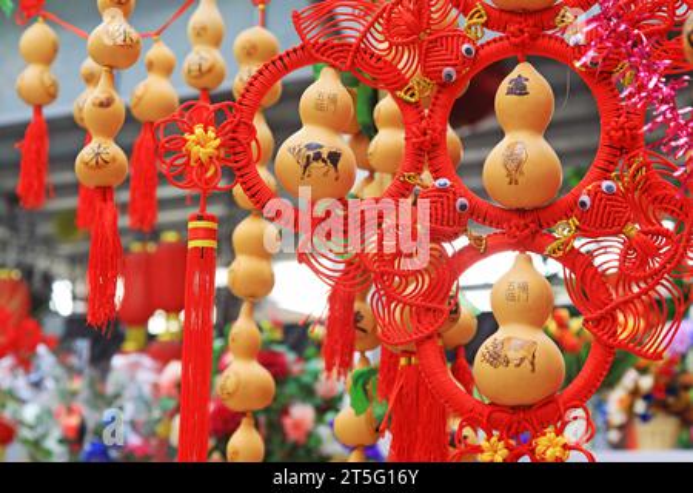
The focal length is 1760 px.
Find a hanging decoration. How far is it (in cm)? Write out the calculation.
Position in the image: (36, 97)
Endpoints: (31, 208), (40, 17)
Size in the image = √((40 - 31)² + (208 - 17)²) = 191 px
Physical size ≈ 15.7 cm
Depth = focal length × physical size / size in the image = 1760 × 15.7 / 191 = 144.7 cm
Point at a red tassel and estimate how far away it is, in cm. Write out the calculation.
Position in the image: (197, 336)
Endpoints: (191, 459), (200, 213)
Size in the image = √((200 - 191)² + (459 - 213)²) = 246 px
Physical size ≈ 16.6 cm
Depth = focal length × physical size / size in the image = 1760 × 16.6 / 246 = 118.8 cm
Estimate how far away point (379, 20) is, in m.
1.197
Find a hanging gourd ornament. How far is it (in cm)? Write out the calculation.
Position in the image: (145, 142)
Endpoints: (137, 230), (160, 40)
Size in the image = √((160 - 137)² + (230 - 40)²) = 191 px
Physical size ≈ 15.5 cm
Depth = focal length × physical size / size in the image = 1760 × 15.5 / 191 = 142.8 cm
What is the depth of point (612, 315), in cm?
115.4
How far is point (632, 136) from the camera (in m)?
1.158
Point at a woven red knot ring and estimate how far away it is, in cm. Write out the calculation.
Position in the image: (202, 145)
Endpoints: (164, 174), (237, 116)
Size in the image = √((237 - 164)² + (174 - 116)²) = 93 px
Physical size ≈ 6.4 cm
Depth = focal length × physical size / size in the image = 1760 × 6.4 / 93 = 121.1 cm
